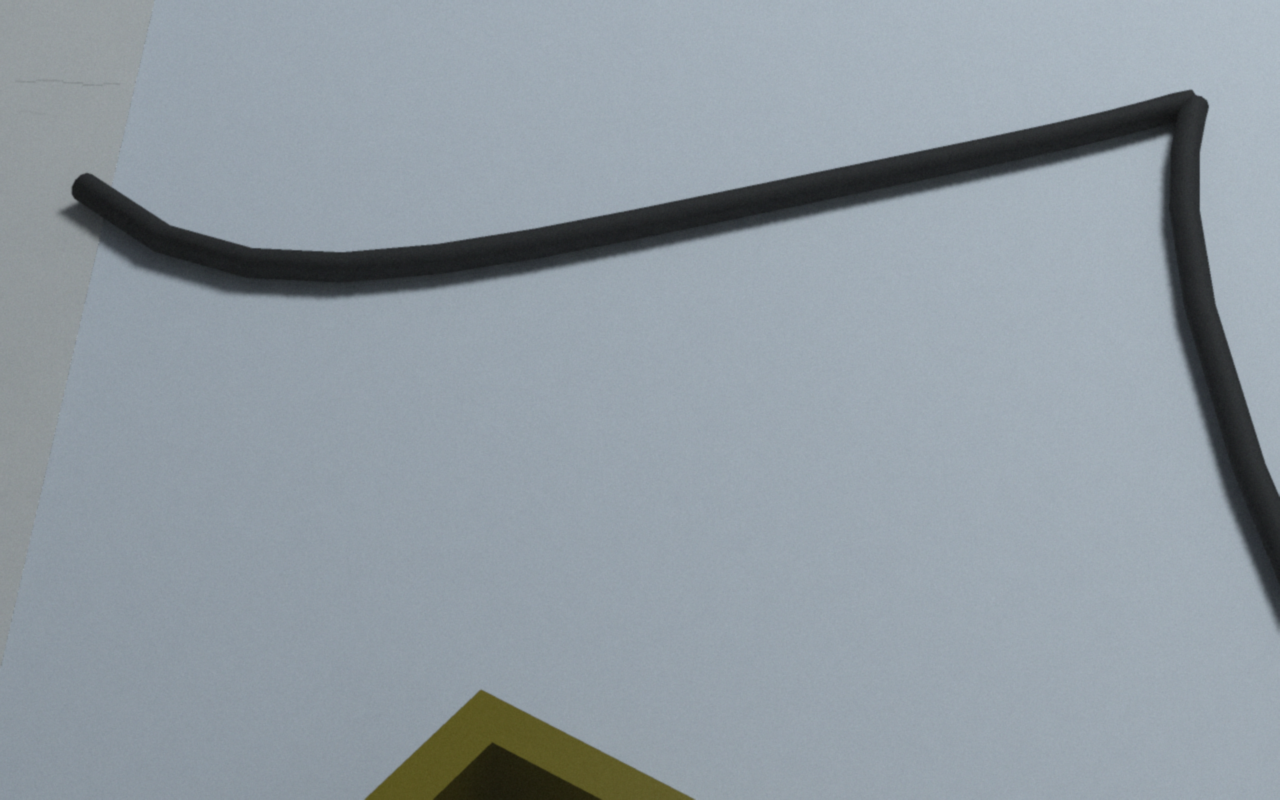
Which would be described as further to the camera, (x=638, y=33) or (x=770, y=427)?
(x=638, y=33)

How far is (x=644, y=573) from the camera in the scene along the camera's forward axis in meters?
0.426

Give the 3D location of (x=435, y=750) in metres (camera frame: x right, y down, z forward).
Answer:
(-0.026, 0.044, 0.377)

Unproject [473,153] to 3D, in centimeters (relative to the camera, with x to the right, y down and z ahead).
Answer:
(-2.8, -4.2, 50.9)

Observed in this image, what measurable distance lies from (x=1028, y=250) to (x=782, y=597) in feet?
0.318

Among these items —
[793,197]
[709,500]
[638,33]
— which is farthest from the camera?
[638,33]

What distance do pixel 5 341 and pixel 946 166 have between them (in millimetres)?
159

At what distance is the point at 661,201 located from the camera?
0.499 metres

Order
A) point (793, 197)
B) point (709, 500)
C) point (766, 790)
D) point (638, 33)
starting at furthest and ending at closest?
point (638, 33), point (793, 197), point (709, 500), point (766, 790)

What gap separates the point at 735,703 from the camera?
1.333 ft

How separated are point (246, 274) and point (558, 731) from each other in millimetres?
125

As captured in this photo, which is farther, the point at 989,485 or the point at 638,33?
the point at 638,33

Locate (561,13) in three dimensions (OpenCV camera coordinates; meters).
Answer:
(-0.014, -0.071, 0.545)

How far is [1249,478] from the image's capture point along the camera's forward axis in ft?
1.443

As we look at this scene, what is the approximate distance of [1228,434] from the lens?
44.9 cm

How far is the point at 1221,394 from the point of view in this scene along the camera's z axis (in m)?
0.455

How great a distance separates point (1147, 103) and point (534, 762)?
20.0 cm

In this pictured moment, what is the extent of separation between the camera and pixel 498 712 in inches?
15.07

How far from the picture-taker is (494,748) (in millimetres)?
379

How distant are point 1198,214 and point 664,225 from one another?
0.291 ft

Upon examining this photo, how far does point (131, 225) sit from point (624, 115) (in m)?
0.090

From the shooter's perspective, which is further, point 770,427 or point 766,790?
point 770,427

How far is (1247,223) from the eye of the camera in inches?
19.67
